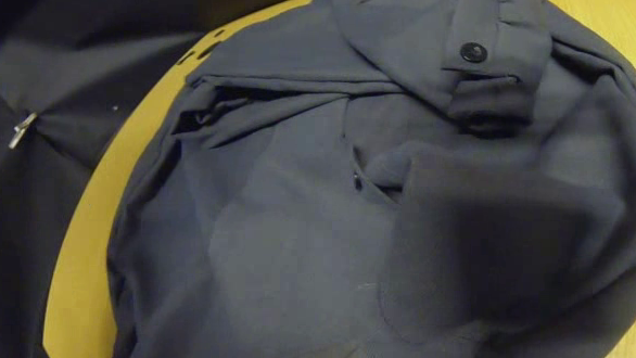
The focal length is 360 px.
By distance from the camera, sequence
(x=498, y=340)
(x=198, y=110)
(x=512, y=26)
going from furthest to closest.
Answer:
(x=198, y=110) → (x=512, y=26) → (x=498, y=340)

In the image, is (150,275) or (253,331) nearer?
(253,331)

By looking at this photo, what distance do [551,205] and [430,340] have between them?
0.084 metres

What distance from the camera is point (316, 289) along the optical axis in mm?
160

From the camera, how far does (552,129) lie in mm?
156

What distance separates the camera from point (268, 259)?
0.181m

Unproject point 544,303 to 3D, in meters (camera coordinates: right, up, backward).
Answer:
(0.085, -0.052, -0.103)

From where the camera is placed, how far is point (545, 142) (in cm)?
15.3

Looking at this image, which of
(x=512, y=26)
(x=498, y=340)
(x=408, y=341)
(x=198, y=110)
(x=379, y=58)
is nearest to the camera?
(x=498, y=340)

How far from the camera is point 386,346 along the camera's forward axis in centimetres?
13.1

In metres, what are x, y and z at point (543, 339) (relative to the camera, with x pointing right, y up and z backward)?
(0.078, -0.064, -0.092)

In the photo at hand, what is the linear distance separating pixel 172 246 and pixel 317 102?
6.21 inches

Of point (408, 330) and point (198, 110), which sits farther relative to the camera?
point (198, 110)

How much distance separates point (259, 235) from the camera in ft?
0.631

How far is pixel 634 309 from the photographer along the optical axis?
7.8 centimetres

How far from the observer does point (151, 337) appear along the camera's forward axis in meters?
0.189

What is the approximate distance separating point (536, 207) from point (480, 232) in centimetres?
2.7

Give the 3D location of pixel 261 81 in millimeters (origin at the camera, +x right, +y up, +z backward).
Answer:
(-49, 87, -266)

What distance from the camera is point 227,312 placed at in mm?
180

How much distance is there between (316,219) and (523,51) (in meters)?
0.152

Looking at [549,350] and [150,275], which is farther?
[150,275]

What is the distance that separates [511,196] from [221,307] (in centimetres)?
16.7

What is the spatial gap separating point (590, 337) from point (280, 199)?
177 millimetres
